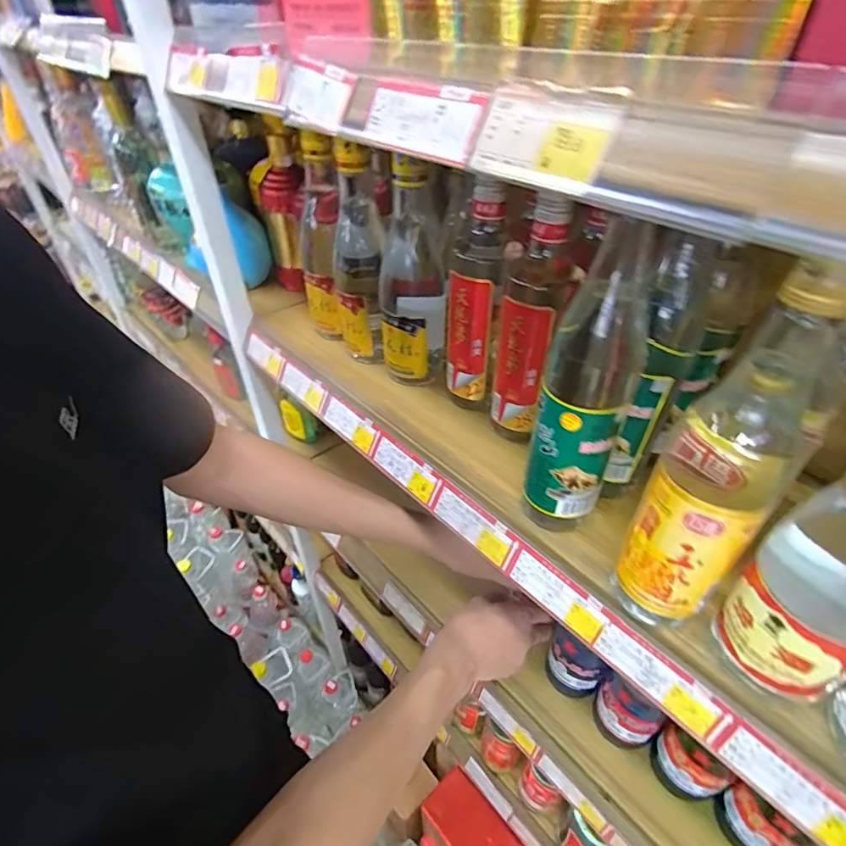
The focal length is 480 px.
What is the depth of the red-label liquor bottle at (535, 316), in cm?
43.9
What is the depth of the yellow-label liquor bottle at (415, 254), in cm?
51.6
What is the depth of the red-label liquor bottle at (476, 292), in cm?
47.7
